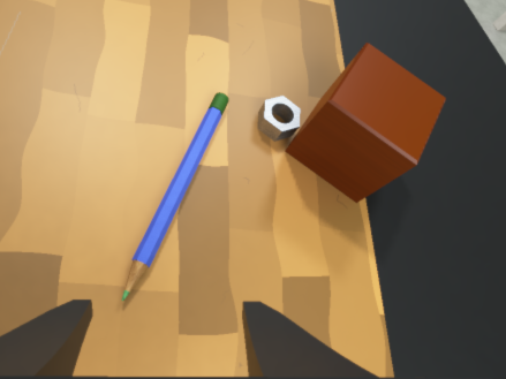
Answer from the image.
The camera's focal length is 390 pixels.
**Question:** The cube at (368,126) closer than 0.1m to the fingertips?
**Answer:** No

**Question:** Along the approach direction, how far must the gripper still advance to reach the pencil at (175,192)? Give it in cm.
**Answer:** About 11.1cm

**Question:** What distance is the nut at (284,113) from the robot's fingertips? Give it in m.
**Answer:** About 0.191m

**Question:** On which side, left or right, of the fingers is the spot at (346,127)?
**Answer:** Right

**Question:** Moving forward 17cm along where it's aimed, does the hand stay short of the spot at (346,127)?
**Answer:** No

